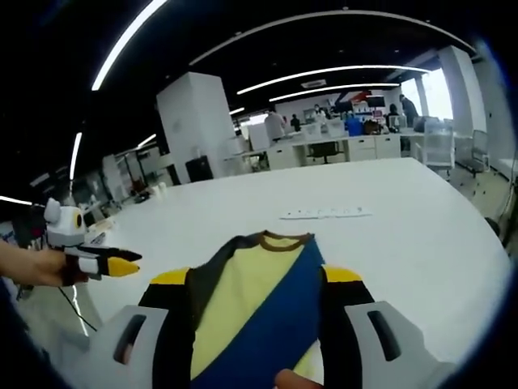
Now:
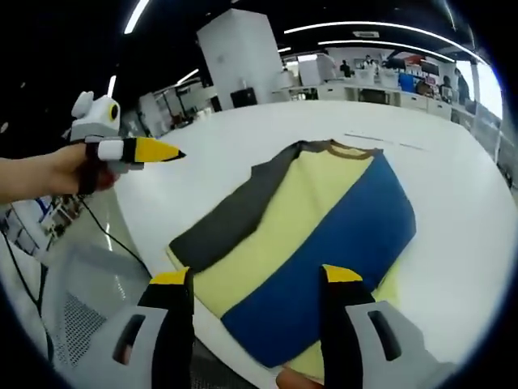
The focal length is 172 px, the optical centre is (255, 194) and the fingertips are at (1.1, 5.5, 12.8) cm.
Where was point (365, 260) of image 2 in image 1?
[282, 352]
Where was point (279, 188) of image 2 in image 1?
[214, 291]
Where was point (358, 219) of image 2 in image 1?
[278, 318]
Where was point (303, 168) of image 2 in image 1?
[236, 267]
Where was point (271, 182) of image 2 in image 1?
[207, 286]
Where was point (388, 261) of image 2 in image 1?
[303, 349]
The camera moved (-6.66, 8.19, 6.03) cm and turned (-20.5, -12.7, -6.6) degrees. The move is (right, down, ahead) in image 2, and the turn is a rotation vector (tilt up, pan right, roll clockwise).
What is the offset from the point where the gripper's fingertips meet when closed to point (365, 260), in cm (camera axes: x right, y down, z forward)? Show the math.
In image 1: (282, 352)
Lens distortion: too large to triangulate
Depth ≈ 15.5 cm
Right of the camera ≈ 12.4 cm
Down from the camera ≈ 7.4 cm
Offset = (right, down, depth) - fingertips = (12.4, 7.4, 15.5) - (1.1, 5.5, 12.8) = (11.3, 1.9, 2.7) cm
If I closed now, would that point be between the fingertips? no
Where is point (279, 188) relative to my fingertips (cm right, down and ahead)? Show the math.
In image 1: (214, 291)
Lens distortion: too large to triangulate
Depth ≈ 31.0 cm
Right of the camera = (x - centre x) · depth / focal length = (279 - 255) · 31.0 / 172 = 4.3 cm
Down from the camera = (y - centre y) · depth / focal length = (188 - 194) · 31.0 / 172 = -1.1 cm
Offset = (right, down, depth) - fingertips = (4.3, -1.1, 31.0) - (1.1, 5.5, 12.8) = (3.2, -6.6, 18.2) cm
If I closed now, would that point be between the fingertips? no
